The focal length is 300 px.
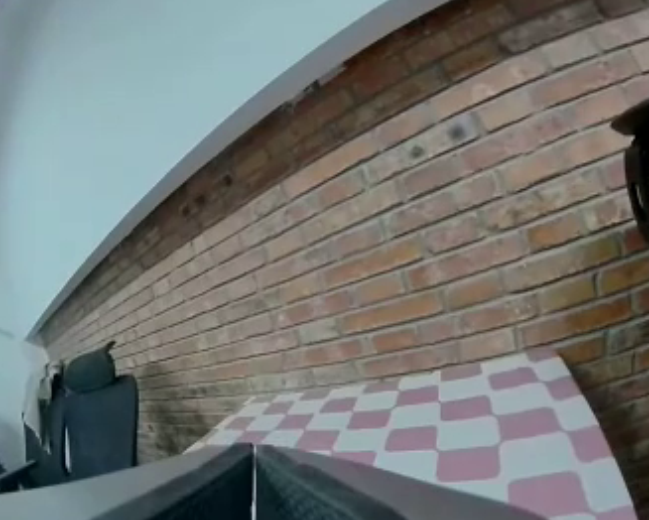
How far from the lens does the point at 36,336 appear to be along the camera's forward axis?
1.772 metres

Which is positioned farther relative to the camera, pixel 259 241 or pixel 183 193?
pixel 183 193

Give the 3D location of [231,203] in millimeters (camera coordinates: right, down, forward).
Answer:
(-250, -159, 791)

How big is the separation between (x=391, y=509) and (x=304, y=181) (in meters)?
0.688

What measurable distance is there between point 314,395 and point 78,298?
57.70 inches

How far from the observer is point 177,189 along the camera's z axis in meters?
0.864

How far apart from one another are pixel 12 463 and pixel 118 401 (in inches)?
84.03

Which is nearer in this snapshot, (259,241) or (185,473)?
(185,473)

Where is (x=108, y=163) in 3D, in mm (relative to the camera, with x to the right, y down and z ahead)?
(-671, -331, 785)

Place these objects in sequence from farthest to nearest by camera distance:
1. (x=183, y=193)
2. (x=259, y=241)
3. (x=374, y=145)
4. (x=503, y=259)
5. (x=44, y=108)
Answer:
(x=44, y=108), (x=183, y=193), (x=259, y=241), (x=374, y=145), (x=503, y=259)

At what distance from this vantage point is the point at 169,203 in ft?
2.903

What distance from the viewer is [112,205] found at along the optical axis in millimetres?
805

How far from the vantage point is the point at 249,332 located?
83.0 cm

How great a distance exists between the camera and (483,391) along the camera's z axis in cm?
49.9

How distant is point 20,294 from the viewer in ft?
4.867

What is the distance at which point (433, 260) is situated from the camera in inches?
24.37

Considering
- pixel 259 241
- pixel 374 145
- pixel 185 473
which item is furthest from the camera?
pixel 259 241

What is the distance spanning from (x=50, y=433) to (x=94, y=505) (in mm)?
1829

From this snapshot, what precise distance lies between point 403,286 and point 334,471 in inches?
23.32

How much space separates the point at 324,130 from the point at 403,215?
0.256 m

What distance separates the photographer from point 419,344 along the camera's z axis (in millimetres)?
650

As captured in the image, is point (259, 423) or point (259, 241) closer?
point (259, 423)

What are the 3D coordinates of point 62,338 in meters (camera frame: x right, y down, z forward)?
(-1.796, 0.520, 1.525)
